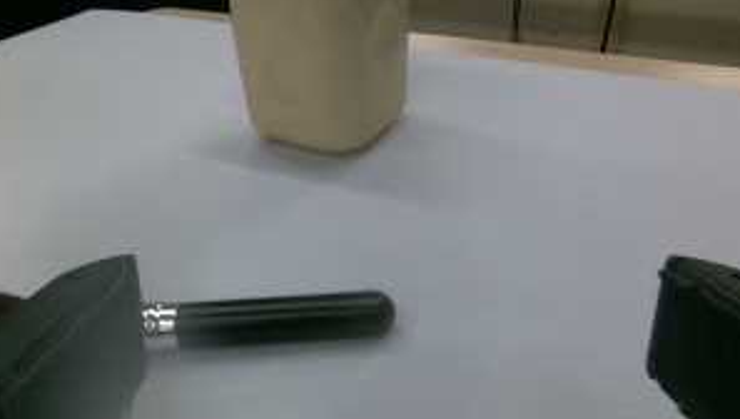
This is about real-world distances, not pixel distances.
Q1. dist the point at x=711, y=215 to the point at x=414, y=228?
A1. Around 13.6 centimeters

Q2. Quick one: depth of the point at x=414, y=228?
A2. Around 25.6 centimeters

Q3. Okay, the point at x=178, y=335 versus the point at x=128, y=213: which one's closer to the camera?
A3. The point at x=178, y=335

